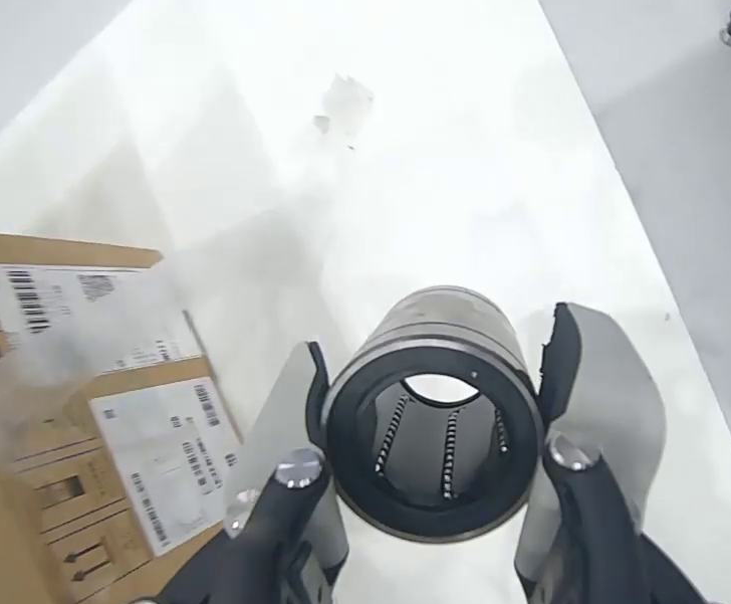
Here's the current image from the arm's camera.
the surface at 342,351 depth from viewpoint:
34.0cm
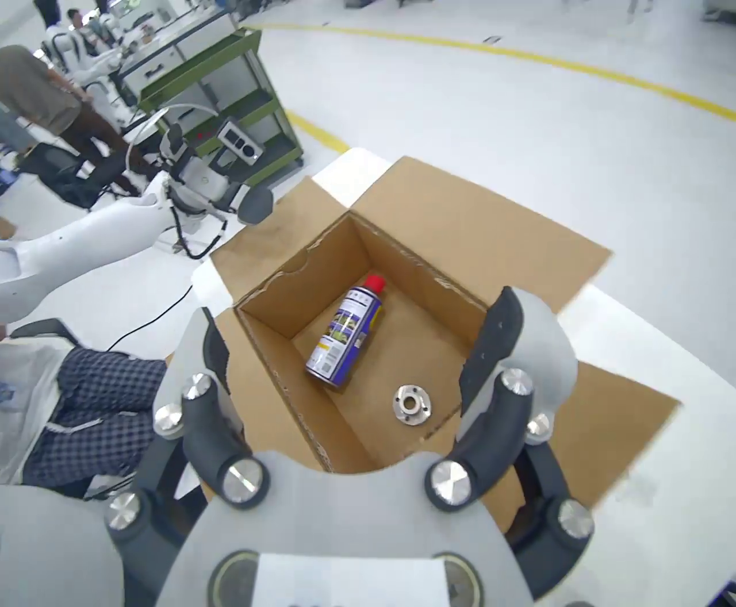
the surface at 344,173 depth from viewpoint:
71.5cm
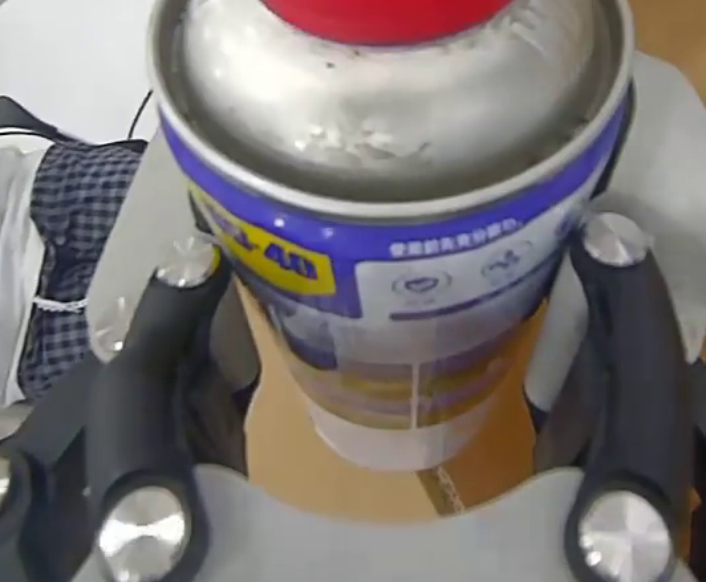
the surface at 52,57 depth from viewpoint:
225.3cm
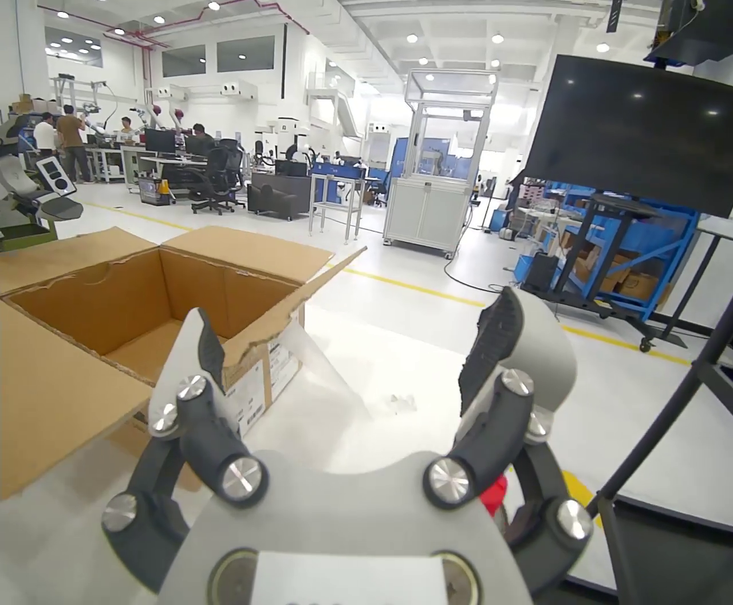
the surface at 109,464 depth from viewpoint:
30.0cm
